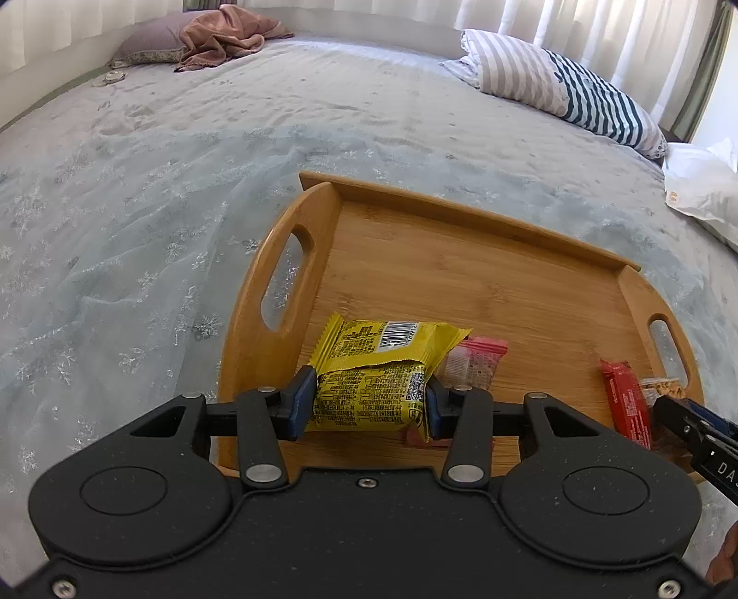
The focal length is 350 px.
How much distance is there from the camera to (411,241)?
273 mm

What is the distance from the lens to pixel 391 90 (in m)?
0.634

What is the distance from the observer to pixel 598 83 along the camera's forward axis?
36.29 inches

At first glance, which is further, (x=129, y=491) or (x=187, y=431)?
(x=187, y=431)

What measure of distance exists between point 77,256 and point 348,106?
0.453m

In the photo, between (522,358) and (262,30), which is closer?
(522,358)

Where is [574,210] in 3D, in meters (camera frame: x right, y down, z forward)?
(0.265, -0.104, 0.381)

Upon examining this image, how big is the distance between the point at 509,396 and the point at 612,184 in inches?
24.71

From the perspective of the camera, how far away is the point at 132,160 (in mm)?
307

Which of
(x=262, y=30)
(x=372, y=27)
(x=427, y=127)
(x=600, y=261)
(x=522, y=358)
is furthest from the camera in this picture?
(x=372, y=27)

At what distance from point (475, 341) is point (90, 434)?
0.225 metres

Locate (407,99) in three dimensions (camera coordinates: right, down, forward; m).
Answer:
(0.075, -0.372, 0.596)

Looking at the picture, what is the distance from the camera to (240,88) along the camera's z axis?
1.730 feet

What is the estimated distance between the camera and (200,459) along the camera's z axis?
0.059 m

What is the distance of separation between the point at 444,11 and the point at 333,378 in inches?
60.36

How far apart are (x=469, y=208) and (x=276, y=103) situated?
377 mm

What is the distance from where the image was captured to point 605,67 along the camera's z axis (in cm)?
103.2

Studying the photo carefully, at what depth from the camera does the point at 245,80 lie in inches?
22.41

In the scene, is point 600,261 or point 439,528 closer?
point 439,528

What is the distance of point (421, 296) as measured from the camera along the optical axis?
0.236 meters

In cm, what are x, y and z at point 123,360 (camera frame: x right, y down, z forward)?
(-14.3, 4.1, 16.1)

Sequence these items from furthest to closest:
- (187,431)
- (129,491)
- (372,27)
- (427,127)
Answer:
1. (372,27)
2. (427,127)
3. (187,431)
4. (129,491)

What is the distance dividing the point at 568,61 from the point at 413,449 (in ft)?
4.732
